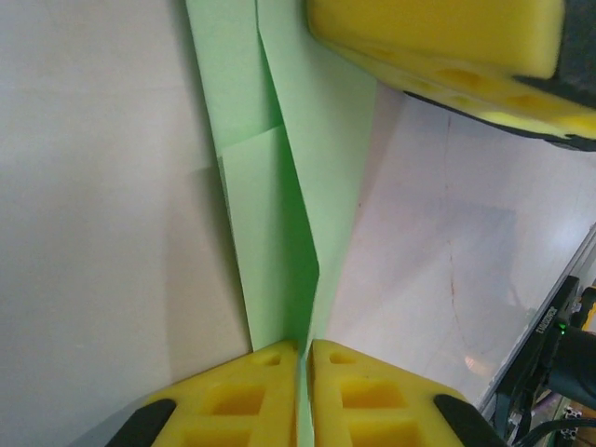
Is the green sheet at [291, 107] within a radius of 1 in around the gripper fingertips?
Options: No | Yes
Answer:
No
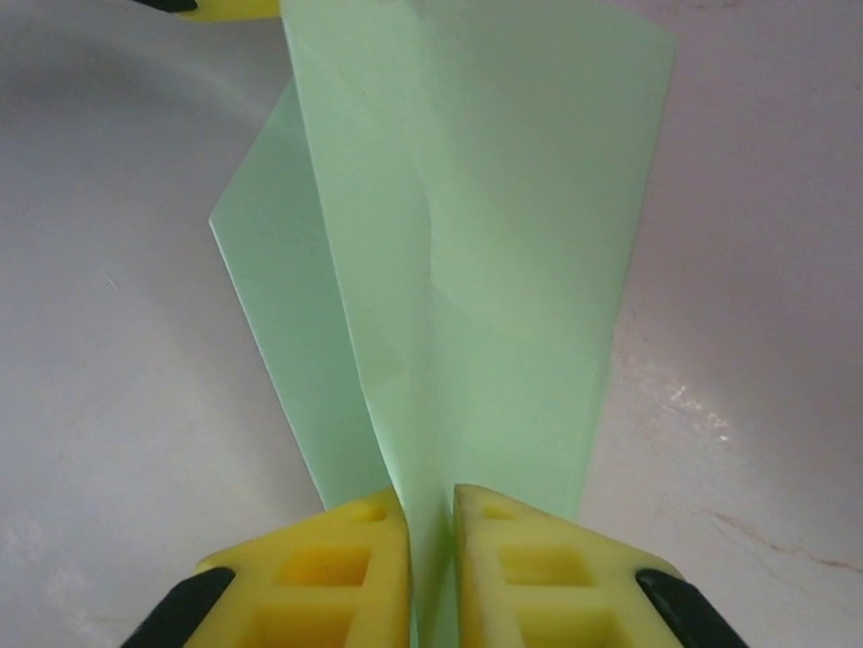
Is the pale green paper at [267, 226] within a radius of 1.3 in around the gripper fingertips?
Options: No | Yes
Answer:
No
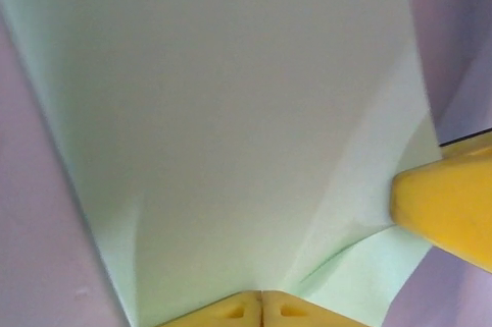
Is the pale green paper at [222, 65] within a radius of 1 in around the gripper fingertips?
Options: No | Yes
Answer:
No
